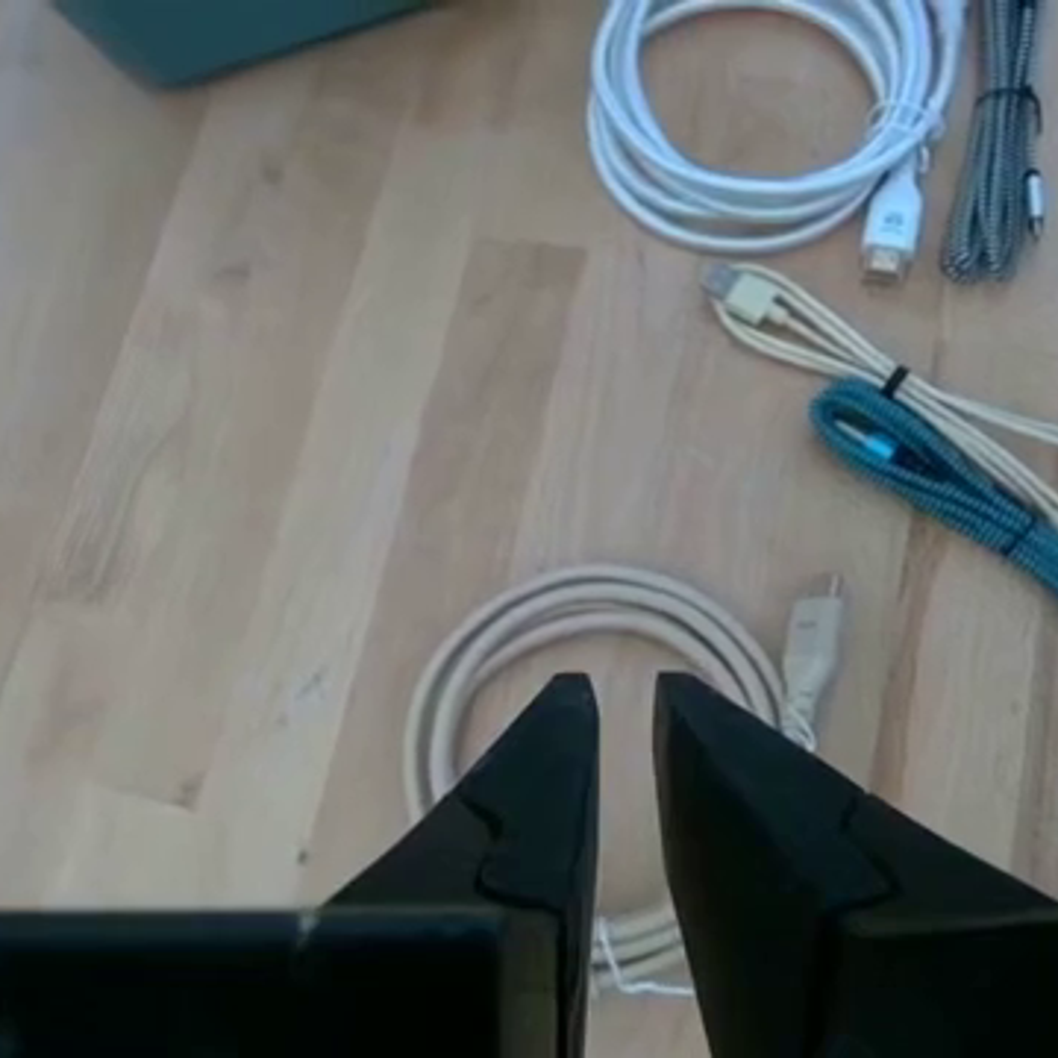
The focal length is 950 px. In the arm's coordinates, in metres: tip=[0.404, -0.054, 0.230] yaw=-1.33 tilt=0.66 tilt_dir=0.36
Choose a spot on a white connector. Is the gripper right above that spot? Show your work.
White connector: pixel (894, 207)
Where the gripper would land: (627, 794)
Gap right in the picture ≈ 0.111 m
Gap up in the picture ≈ 0.215 m
Picture right, in the arm's axes = (cos(yaw), sin(yaw)) = (cos(-1.33), sin(-1.33)) = (0.238, -0.971)
Picture up, in the arm's axes = (-sin(yaw), cos(yaw)) = (0.971, 0.238)
Move = gap right × picture right + gap up × picture up = 0.111 × (0.238, -0.971) + 0.215 × (0.971, 0.238) = (0.235, -0.057) m
Target = tip + move = (0.404, -0.054) + (0.235, -0.057) = (0.639, -0.111) m
Distance to move = √(0.235² + (-0.057)²) = 0.242 m
Lined up (within 0.02 m)? 0.242 ≥ 0.02, so no
